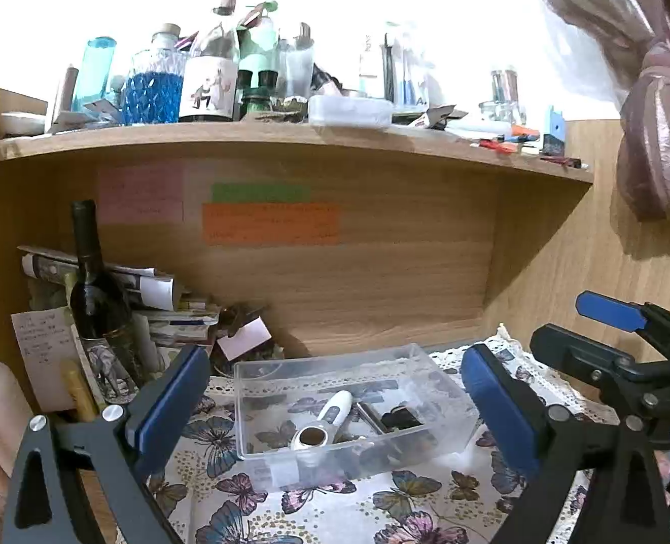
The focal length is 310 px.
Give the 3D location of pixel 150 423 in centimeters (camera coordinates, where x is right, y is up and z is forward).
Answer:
(-4.9, -4.1, 6.5)

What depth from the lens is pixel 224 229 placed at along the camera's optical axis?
1.413 feet

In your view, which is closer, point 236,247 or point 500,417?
point 500,417

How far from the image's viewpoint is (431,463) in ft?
0.987

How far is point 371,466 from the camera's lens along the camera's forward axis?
0.279 meters

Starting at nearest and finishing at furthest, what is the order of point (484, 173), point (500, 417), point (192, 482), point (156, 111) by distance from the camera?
point (500, 417) → point (156, 111) → point (192, 482) → point (484, 173)

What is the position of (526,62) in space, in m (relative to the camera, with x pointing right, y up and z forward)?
(0.381, 0.410, 0.425)

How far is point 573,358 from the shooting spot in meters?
0.101

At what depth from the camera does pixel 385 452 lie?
274 millimetres

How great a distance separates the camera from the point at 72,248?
0.363m

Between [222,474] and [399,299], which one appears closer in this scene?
[222,474]

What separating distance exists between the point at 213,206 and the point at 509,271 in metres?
0.516

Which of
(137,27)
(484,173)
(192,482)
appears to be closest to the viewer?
(192,482)

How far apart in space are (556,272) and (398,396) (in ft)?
1.033

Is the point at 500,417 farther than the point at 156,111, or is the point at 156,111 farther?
the point at 156,111

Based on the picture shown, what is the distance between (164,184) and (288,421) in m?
0.369

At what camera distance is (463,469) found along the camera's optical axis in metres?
0.287

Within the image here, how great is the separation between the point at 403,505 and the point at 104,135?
0.432 m

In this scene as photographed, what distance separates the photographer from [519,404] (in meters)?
0.071

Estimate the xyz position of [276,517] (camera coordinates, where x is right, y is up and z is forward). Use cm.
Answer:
(-5.7, -23.8, 22.8)

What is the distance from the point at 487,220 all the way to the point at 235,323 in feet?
1.556

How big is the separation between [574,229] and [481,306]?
0.900ft

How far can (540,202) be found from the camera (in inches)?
16.83
